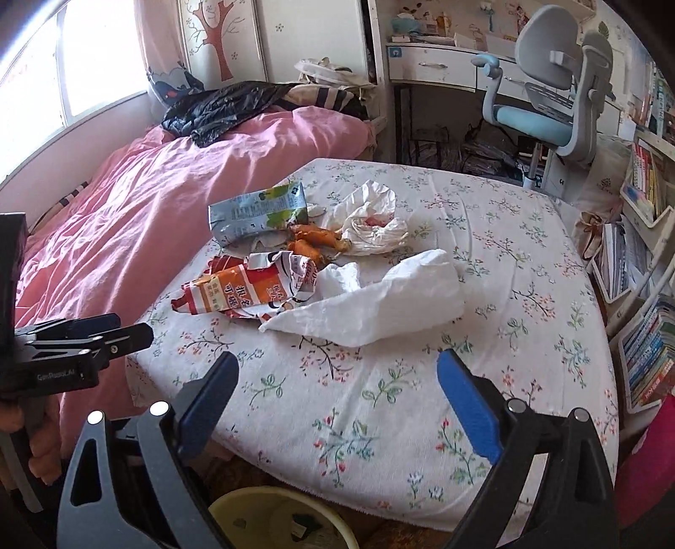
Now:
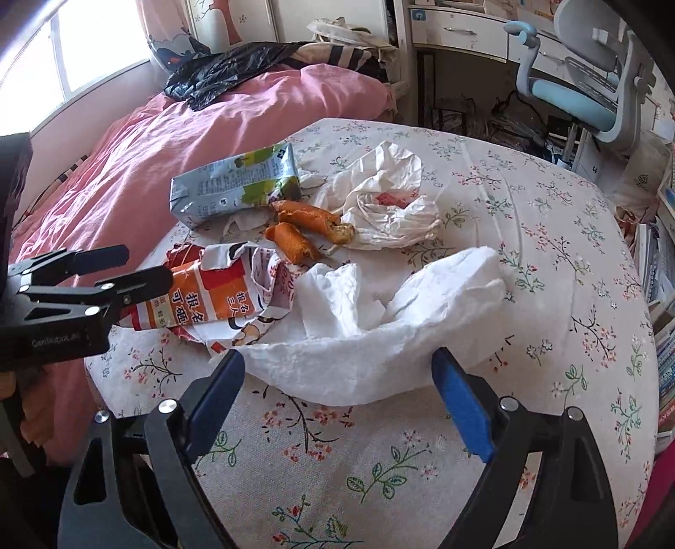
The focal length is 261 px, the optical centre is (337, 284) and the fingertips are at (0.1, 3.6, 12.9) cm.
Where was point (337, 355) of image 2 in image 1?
[350, 303]
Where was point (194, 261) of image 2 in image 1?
[237, 265]
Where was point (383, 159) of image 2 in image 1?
[368, 193]
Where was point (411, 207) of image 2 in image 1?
[388, 226]
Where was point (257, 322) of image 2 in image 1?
[292, 301]
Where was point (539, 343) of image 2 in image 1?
[485, 306]
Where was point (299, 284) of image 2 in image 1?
[319, 276]
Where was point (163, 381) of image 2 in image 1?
[217, 350]
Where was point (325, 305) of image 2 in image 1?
[338, 286]
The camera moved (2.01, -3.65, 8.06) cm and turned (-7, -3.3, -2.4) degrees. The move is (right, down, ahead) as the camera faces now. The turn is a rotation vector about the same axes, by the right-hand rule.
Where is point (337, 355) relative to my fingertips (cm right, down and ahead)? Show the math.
Same point in image 1: (350, 303)
Lens distortion: small
Without the rotation = (350, 303) rotated by (7, 3.3, 2.4) degrees = (365, 272)
Disparity in y = 272 − 355 = -83 px
Pixels from centre = 272 − 284 = -12 px
Depth = (focal length × move down − pixels from centre × move ahead) ÷ disparity = (261 × (-3.65) − (-12) × 8.06) ÷ (-83) = (-952.65 − (-96.72)) ÷ (-83) = -855.93 ÷ (-83) = 10.3 cm
Right of the camera = (x − centre x) × depth ÷ focal length = (337 − 337) × 10.3 ÷ 261 = 0.0 cm
Down from the camera = (y − centre y) × depth ÷ focal length = (355 − 284) × 10.3 ÷ 261 = 2.8 cm
Offset = (right, down, depth) − fingertips = (0.0, 2.8, 10.3) − (0.1, 3.6, 12.9) = (-0.1, -0.8, -2.6) cm
If I closed now, would that point be between the fingertips? maybe
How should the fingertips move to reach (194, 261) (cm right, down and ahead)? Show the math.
Same point in image 1: (237, 265)
Lens distortion: too large to triangulate
Depth ≈ 16.3 cm
Right of the camera ≈ -10.1 cm
Down from the camera ≈ -1.6 cm
Offset = (right, down, depth) − fingertips = (-10.1, -1.6, 16.3) − (0.1, 3.6, 12.9) = (-10.2, -5.2, 3.4) cm
If I closed now, would that point be between the fingertips? no
